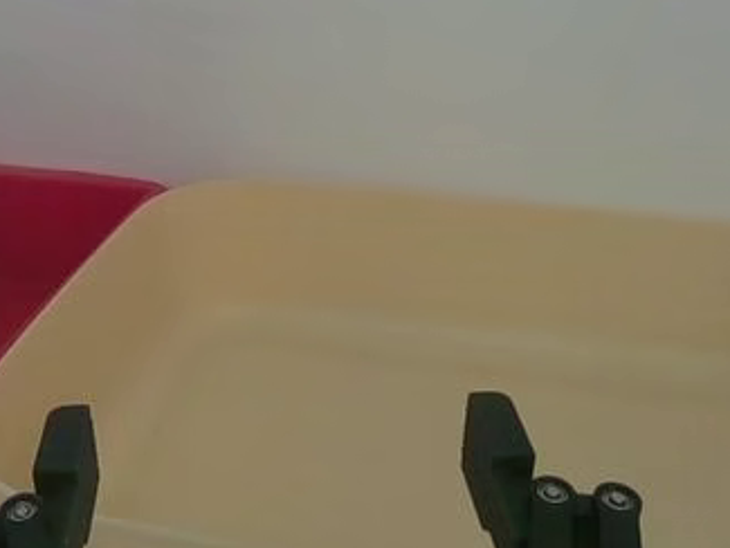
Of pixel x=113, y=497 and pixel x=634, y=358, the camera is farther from pixel x=634, y=358.
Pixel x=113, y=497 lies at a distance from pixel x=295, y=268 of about 15.6 cm.
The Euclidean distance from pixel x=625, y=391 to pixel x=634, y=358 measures 2.4 cm.
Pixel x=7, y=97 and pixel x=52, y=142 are 3.5 cm apart.
